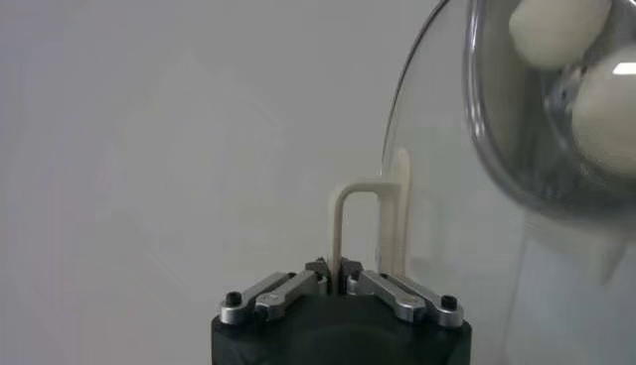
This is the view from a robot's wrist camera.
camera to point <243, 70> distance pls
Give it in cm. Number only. 49.1
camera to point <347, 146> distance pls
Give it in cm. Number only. 51.6
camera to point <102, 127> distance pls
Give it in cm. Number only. 52.3
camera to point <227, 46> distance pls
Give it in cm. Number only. 48.2
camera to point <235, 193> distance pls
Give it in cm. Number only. 54.6
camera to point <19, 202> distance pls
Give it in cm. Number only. 55.9
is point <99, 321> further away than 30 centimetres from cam Yep
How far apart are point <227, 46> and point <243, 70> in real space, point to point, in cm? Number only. 4.2
